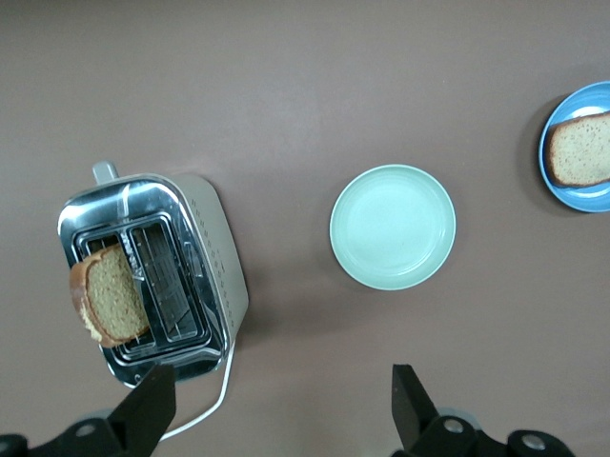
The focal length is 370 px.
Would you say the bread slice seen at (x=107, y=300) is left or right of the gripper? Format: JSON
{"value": "left"}
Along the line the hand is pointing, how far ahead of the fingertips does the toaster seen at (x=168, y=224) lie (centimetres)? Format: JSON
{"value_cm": 25.0}
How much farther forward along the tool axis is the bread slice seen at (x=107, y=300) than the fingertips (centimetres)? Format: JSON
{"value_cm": 23.0}
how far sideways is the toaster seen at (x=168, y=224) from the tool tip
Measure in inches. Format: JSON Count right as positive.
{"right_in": -5.7}
